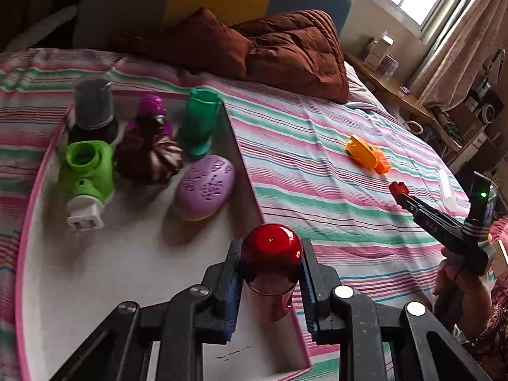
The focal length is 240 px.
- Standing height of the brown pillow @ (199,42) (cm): 9.6
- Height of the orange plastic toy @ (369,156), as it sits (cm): 2.6
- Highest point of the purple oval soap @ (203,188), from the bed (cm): 3.2
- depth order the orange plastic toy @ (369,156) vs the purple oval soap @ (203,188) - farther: orange plastic toy
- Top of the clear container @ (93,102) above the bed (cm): 6.3
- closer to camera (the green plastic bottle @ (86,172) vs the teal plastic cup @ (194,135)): green plastic bottle
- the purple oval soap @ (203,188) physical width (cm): 4.2
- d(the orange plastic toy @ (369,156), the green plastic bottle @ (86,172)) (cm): 41.0
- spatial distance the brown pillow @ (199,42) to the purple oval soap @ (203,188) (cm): 28.8
